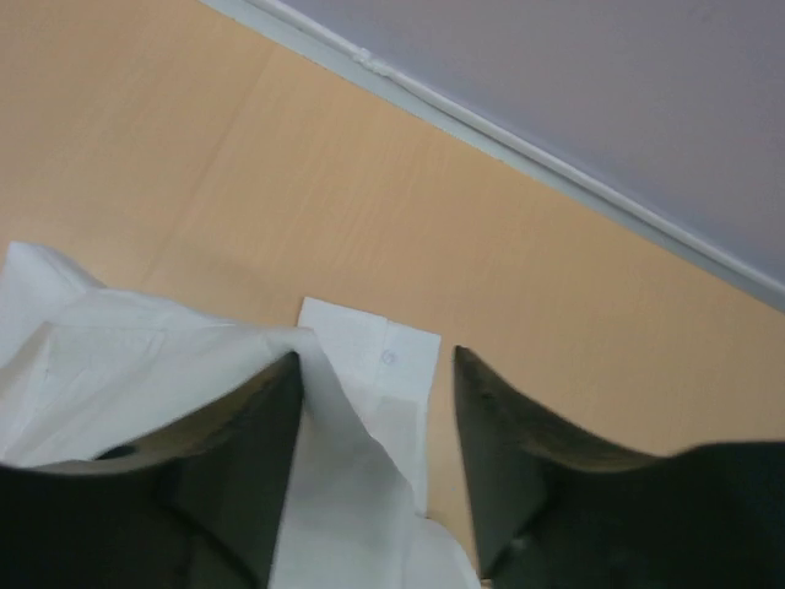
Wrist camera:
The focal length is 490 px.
how far is the hand from the buttoned cuff located at (383, 356) at the finger tips
(in inches) -> 8.5 inches
